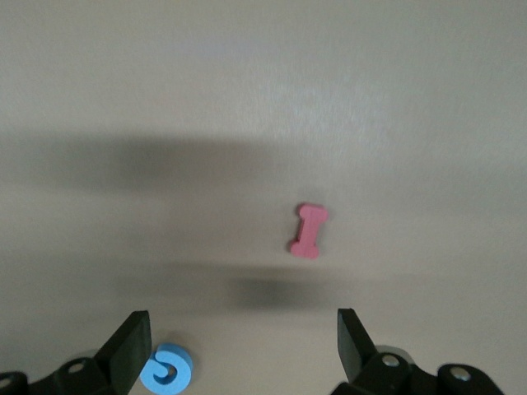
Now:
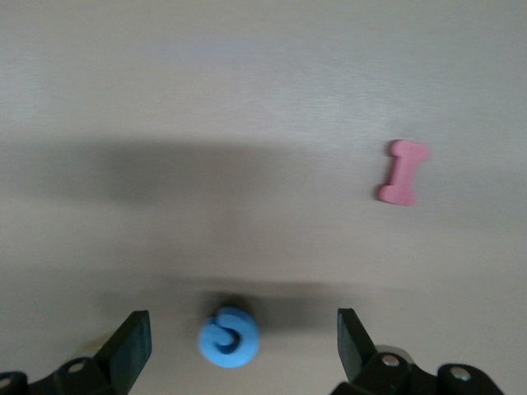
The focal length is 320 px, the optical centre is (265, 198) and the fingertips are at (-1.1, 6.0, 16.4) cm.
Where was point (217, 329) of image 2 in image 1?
[155, 364]
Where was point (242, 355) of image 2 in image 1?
[179, 385]
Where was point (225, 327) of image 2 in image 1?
[162, 361]
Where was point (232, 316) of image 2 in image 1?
[168, 352]
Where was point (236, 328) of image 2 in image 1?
[172, 363]
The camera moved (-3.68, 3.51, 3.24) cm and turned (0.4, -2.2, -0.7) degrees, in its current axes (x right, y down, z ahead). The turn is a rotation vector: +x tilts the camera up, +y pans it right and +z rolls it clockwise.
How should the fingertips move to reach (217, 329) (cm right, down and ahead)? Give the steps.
In image 1: (155, 364)
Lens distortion: small
Corrected for the turn = (155, 364) rotated by (-0.4, 2.2, 0.7) degrees = (166, 363)
Disparity in x = 166 − 217 = -51 px
Pixels from centre = 166 − 265 = -99 px
Depth = (focal length × move right − pixels from centre × move ahead) ÷ disparity = (320 × (-3.68) − (-99) × 3.24) ÷ (-51) = (-1177.6 − (-320.76)) ÷ (-51) = -856.84 ÷ (-51) = 16.8 cm
Right of the camera = (x − centre x) × depth ÷ focal length = (217 − 265) × 16.8 ÷ 320 = -2.5 cm
Down from the camera = (y − centre y) × depth ÷ focal length = (329 − 198) × 16.8 ÷ 320 = 6.9 cm
From the fingertips = (right, down, depth) − fingertips = (-2.5, 6.9, 16.8) − (-1.1, 6.0, 16.4) = (-1.4, 0.9, 0.4) cm
Would closing now pinch that exact spot? yes
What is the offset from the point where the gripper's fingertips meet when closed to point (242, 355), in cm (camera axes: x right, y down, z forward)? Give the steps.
In image 1: (179, 385)
Lens distortion: small
Corrected for the turn = (179, 385) rotated by (-0.4, 2.2, 0.7) degrees = (189, 385)
Disparity in x = 189 − 242 = -53 px
Pixels from centre = 189 − 265 = -76 px
Depth = (focal length × move right − pixels from centre × move ahead) ÷ disparity = (320 × (-3.68) − (-76) × 3.24) ÷ (-53) = (-1177.6 − (-246.24)) ÷ (-53) = -931.36 ÷ (-53) = 17.6 cm
Right of the camera = (x − centre x) × depth ÷ focal length = (242 − 265) × 17.6 ÷ 320 = -1.3 cm
Down from the camera = (y − centre y) × depth ÷ focal length = (355 − 198) × 17.6 ÷ 320 = 8.6 cm
From the fingertips = (right, down, depth) − fingertips = (-1.3, 8.6, 17.6) − (-1.1, 6.0, 16.4) = (-0.2, 2.6, 1.2) cm
Would closing now pinch that exact spot? no
